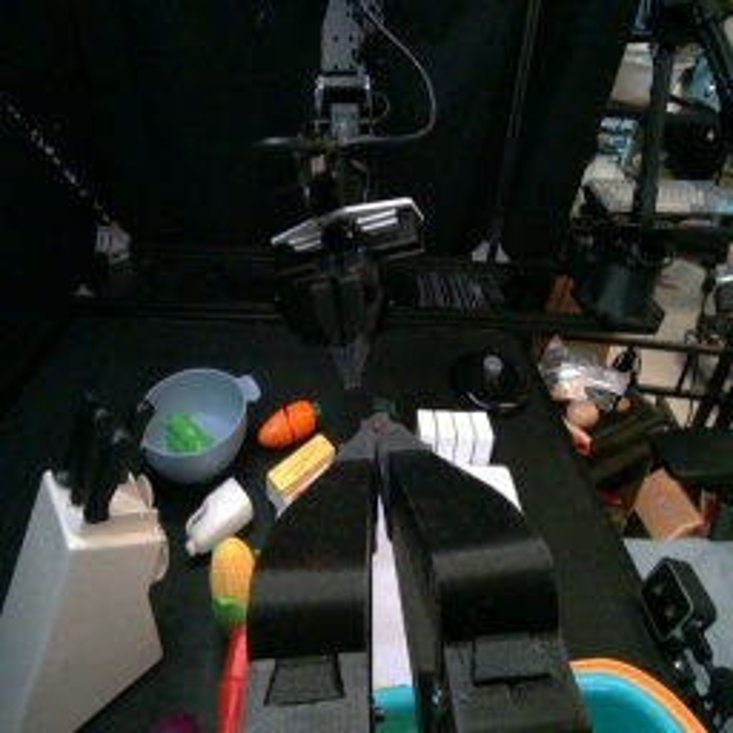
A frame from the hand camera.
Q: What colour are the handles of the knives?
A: The knife handles are black.
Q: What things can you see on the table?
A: Knife block, bowl, toy carrot, toy corn, white bottle, yellow box, white blocks, black lid
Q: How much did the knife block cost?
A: I can't tell what the knife block cost from a photo.
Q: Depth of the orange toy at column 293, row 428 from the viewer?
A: The depth of the orange toy at column 293, row 428 is 21.0 inches.
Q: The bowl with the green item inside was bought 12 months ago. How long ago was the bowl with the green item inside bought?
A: It was bought 12 months ago.
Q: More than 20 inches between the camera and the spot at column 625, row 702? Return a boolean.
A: false
